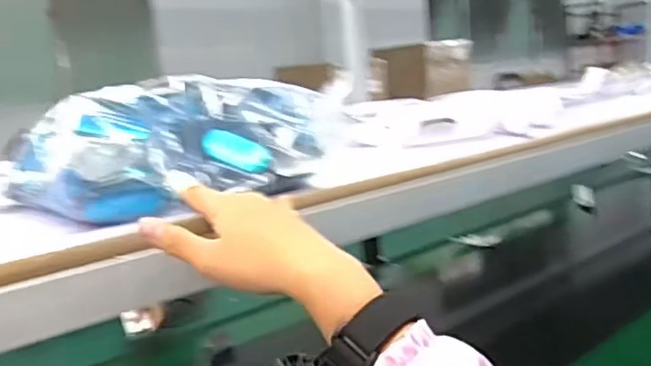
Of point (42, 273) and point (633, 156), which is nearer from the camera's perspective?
point (42, 273)

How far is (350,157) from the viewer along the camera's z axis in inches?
32.09

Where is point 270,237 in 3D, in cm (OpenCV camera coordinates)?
(-3.5, 3.5, 39.4)

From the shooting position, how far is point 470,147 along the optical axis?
0.794 metres

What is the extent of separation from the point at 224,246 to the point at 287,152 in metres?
0.166

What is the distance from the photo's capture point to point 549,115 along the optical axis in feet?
2.774

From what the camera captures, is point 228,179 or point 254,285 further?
point 228,179

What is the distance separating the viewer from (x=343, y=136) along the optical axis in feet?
2.694

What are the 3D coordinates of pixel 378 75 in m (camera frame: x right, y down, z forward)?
(0.251, -0.507, 2.933)

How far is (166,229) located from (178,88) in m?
0.226

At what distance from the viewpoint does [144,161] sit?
49.1cm

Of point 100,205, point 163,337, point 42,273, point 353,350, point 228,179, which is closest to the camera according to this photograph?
point 353,350

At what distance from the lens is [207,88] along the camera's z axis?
0.594m

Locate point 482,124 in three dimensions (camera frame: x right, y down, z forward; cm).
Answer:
(19.9, -7.5, 79.6)

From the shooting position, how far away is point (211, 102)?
58.0 cm

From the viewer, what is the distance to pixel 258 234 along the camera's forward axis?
0.395m

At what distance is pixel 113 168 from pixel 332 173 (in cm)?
39.5

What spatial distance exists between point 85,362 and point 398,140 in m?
0.942

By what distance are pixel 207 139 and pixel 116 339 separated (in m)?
1.009

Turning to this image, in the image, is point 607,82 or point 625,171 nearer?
point 607,82

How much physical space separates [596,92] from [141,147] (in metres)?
1.303

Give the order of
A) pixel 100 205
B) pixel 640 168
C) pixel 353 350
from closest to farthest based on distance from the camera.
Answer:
pixel 353 350
pixel 100 205
pixel 640 168

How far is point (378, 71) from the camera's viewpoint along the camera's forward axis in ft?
9.597
